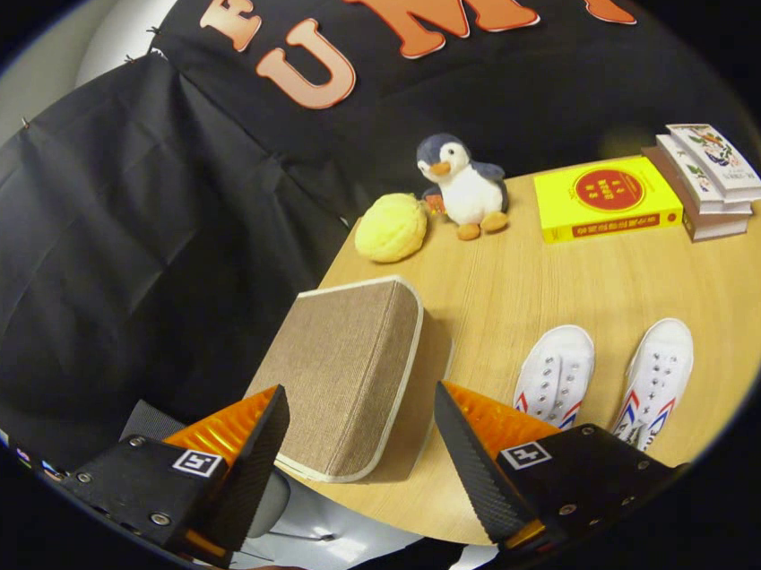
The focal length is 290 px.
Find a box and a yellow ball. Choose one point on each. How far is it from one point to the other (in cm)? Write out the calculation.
Box: at (347, 374), depth ≈ 27.5 cm
Yellow ball: at (391, 227), depth ≈ 60.8 cm
Difference in the image plane ≈ 23.6 cm
Depth difference = 60.8 − 27.5 = 33.3 cm
Straight-line distance = √(difference in the image plane² + depth difference²) = √(23.6² + 33.3²) = 40.8 cm
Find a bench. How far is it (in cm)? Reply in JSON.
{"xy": [580, 293], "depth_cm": 32.7}
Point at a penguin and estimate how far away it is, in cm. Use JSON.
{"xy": [463, 185], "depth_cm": 51.6}
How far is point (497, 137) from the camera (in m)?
0.648
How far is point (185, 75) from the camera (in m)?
0.831
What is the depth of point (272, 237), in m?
1.130
